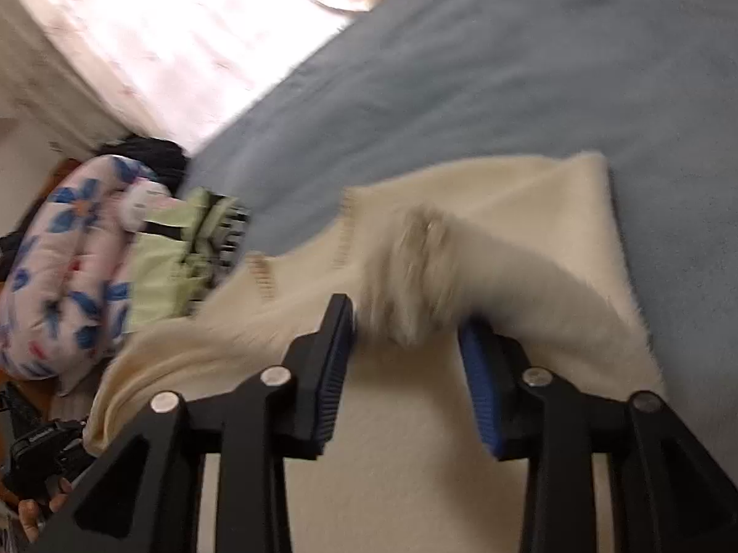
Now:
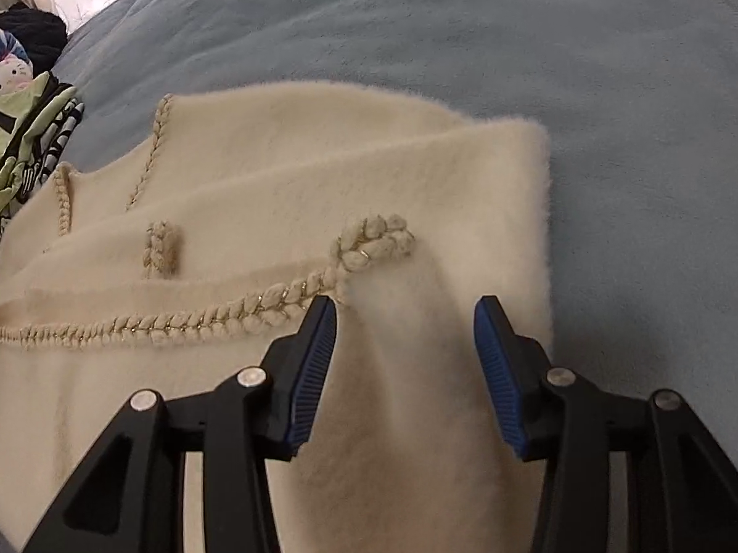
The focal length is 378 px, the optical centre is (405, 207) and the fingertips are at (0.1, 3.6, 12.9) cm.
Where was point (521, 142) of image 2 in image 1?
[590, 167]
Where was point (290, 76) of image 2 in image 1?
[439, 160]
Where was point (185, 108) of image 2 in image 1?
[366, 194]
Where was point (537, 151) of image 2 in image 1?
[601, 171]
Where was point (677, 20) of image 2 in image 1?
[677, 47]
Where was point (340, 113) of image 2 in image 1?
[483, 176]
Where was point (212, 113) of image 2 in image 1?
[390, 194]
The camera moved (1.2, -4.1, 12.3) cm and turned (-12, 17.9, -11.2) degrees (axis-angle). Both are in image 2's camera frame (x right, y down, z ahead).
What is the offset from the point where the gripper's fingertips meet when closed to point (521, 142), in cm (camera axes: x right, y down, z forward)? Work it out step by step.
In image 1: (590, 167)
Lens distortion: too large to triangulate
Depth by eye ≈ 15.8 cm
Right of the camera ≈ 5.1 cm
Down from the camera ≈ -2.9 cm
Offset = (right, down, depth) - fingertips = (5.1, -2.9, 15.8) - (0.1, 3.6, 12.9) = (5.0, -6.5, 2.9) cm
Would the fingertips close on that exact spot? no
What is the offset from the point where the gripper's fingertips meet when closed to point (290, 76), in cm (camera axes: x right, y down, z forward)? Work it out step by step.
In image 1: (439, 160)
Lens distortion: too large to triangulate
Depth by eye ≈ 25.1 cm
Right of the camera ≈ -8.3 cm
Down from the camera ≈ -9.5 cm
Offset = (right, down, depth) - fingertips = (-8.3, -9.5, 25.1) - (0.1, 3.6, 12.9) = (-8.4, -13.1, 12.2) cm
Would the fingertips close on that exact spot? no
